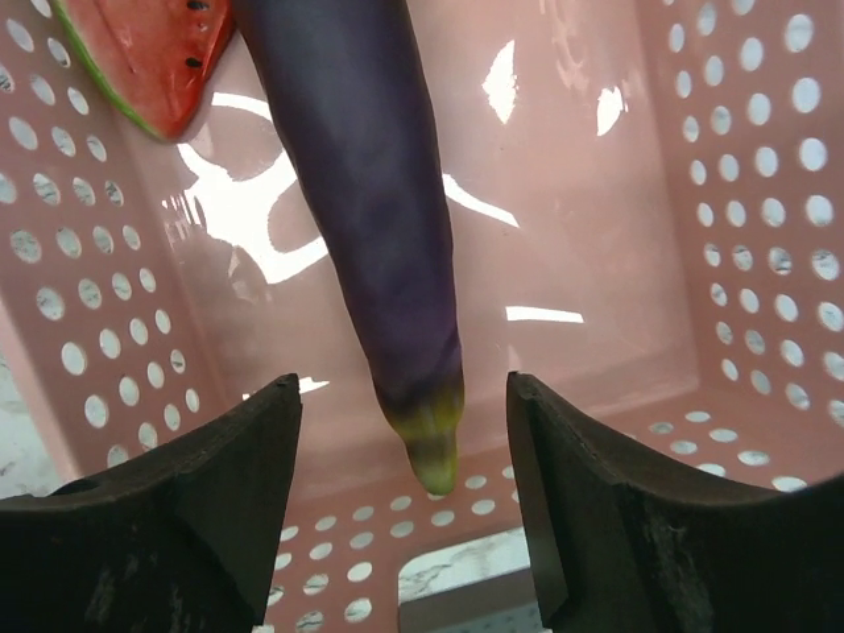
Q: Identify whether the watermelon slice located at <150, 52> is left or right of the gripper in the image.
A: left
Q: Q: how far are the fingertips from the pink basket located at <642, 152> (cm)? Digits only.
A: 13
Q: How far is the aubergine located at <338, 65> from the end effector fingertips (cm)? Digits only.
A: 9
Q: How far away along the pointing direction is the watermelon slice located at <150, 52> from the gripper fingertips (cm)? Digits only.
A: 9
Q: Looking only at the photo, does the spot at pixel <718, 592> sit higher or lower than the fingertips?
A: lower
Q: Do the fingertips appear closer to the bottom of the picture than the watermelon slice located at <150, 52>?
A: yes
